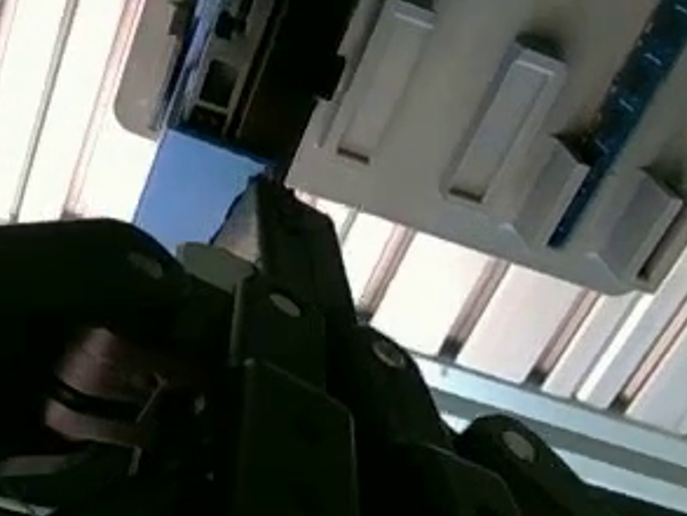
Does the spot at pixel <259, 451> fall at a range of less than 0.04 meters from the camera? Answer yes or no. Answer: No
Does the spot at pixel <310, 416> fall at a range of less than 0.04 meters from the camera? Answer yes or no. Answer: No
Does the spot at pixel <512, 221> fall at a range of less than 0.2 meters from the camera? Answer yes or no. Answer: No
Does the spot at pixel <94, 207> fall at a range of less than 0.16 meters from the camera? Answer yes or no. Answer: No
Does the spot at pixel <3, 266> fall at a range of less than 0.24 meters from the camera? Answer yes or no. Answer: Yes
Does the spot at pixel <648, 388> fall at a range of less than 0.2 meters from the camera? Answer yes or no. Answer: No
